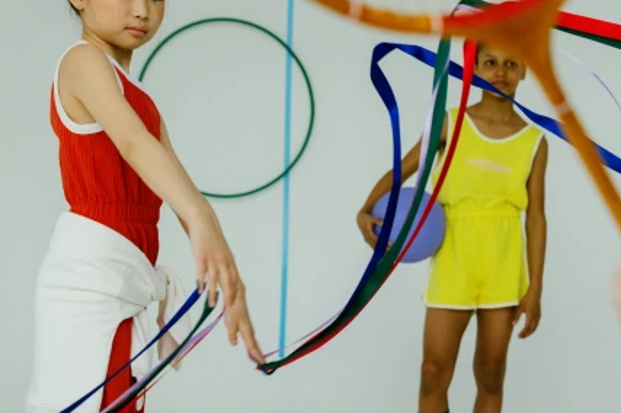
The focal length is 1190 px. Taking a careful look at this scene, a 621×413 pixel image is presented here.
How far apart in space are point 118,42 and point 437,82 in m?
0.53

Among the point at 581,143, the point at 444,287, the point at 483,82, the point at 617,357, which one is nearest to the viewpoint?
the point at 581,143

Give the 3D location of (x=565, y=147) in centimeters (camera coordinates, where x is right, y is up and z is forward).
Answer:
(76, 18, 355)

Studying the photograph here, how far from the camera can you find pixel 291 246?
12.2 feet

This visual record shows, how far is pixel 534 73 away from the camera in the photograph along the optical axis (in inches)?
34.9

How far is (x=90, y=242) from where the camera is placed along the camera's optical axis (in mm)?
1850

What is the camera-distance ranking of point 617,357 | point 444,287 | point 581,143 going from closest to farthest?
point 581,143, point 444,287, point 617,357

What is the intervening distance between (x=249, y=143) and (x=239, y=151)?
4 centimetres

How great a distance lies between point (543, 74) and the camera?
0.87 metres

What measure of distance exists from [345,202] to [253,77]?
480mm

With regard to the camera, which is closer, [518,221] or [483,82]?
[483,82]

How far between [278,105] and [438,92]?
1.85 meters

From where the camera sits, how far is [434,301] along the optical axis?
2.90 meters

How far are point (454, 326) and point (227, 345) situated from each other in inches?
43.6

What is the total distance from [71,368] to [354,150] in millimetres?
1974

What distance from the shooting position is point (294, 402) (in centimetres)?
369

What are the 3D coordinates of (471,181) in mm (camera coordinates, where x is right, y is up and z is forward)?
(397, 62, 2921)

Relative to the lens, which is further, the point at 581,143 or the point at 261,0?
the point at 261,0

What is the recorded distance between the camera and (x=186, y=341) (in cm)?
189

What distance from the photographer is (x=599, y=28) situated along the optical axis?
6.47ft

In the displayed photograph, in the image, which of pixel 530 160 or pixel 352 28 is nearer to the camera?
pixel 530 160

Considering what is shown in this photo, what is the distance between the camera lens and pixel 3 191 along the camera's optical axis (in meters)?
3.76

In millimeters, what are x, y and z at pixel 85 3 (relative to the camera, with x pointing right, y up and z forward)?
(-374, 337, 2004)
